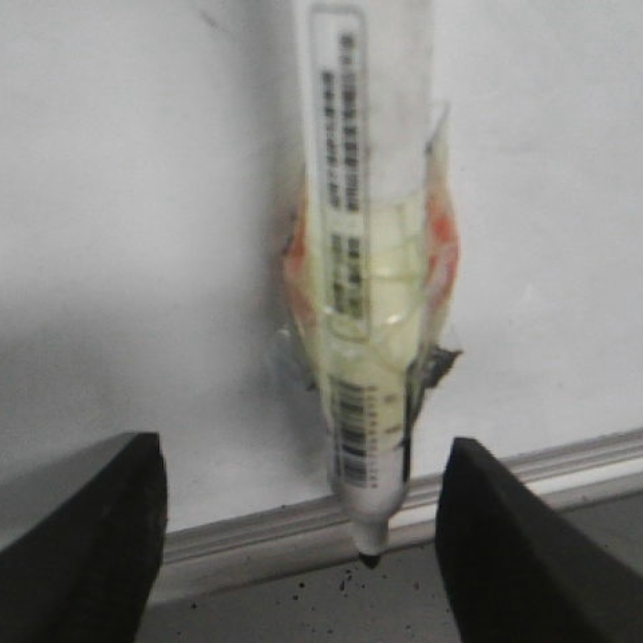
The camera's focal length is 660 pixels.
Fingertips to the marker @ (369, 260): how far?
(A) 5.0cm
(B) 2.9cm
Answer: (A)
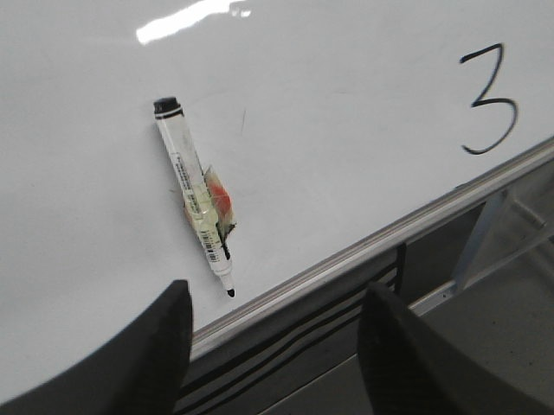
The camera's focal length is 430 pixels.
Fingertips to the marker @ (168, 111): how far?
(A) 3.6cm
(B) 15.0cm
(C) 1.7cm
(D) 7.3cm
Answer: (B)
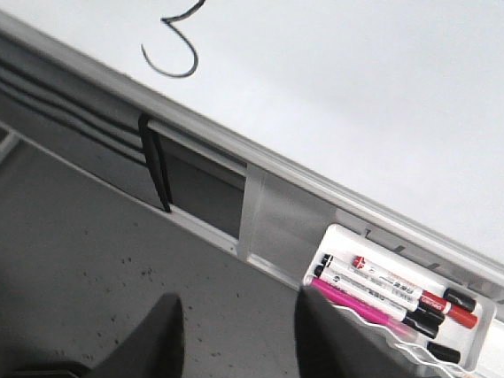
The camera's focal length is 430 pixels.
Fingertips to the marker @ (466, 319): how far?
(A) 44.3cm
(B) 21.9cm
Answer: (A)
